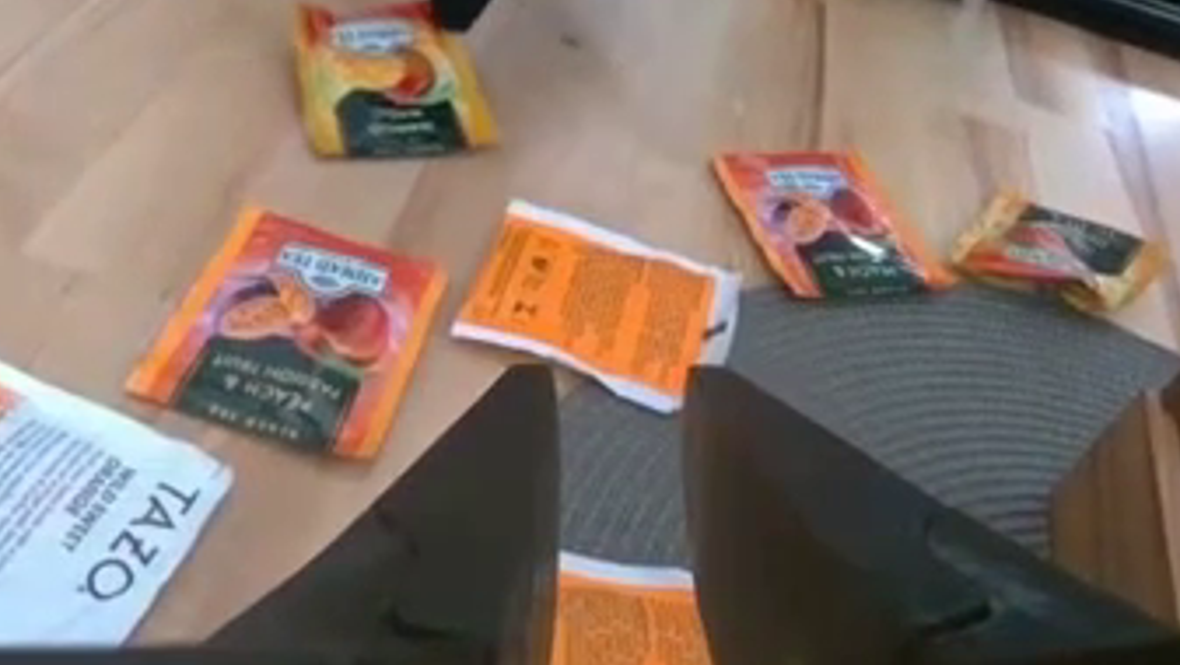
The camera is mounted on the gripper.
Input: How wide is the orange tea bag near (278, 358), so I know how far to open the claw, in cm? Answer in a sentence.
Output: The estimated width of the orange tea bag near (278, 358) is 6.4 centimeters.
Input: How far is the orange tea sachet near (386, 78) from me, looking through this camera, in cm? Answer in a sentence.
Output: Seen from the camera, the orange tea sachet near (386, 78) lies at a depth of 40.0 centimeters.
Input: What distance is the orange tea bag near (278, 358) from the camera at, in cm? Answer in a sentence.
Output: The orange tea bag near (278, 358) sits 30.1 centimeters from the camera.
